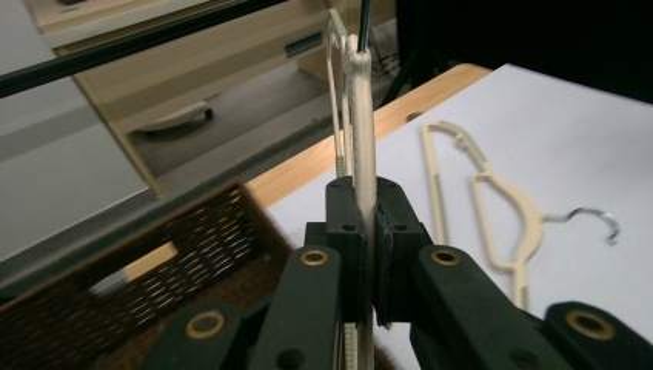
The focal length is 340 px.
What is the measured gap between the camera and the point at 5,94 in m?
0.79

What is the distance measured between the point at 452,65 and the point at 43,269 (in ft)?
6.14

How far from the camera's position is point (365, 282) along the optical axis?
0.09 metres

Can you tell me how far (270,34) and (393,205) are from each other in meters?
1.53

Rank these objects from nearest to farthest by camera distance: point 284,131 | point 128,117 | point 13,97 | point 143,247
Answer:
point 143,247 < point 13,97 < point 128,117 < point 284,131

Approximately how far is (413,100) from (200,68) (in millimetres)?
1012

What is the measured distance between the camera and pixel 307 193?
50.2cm

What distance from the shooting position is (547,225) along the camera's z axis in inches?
15.95

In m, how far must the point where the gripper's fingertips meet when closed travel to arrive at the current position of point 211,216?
0.28

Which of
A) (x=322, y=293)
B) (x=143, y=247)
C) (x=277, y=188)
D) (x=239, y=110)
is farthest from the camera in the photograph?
(x=239, y=110)

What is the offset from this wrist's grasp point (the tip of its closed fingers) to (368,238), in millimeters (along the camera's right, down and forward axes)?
(2, 7, -23)

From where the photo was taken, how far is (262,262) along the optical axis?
0.42m

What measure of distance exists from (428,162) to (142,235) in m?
0.39

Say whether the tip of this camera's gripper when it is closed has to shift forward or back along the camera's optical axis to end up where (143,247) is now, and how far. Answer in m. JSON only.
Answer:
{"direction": "forward", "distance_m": 0.215}

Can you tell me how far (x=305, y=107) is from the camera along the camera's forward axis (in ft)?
6.11

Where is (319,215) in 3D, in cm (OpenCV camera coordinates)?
(-1.1, 4.2, 46.8)

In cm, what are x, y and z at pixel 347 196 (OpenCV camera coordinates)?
(0.6, 0.3, 9.7)

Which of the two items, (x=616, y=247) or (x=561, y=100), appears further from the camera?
(x=561, y=100)

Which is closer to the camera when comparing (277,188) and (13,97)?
(277,188)

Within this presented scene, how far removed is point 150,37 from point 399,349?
0.98 m

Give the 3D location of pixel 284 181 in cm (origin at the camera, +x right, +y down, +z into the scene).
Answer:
(-7.2, -0.6, 55.8)

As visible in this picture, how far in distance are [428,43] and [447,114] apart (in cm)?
104.3

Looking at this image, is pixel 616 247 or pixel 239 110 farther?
pixel 239 110

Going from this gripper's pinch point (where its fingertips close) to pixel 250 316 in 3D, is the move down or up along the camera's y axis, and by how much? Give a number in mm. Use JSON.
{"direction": "down", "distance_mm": 18}

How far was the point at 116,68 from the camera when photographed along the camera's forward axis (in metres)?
1.19

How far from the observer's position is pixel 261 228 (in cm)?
35.8

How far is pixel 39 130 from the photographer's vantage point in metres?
1.10
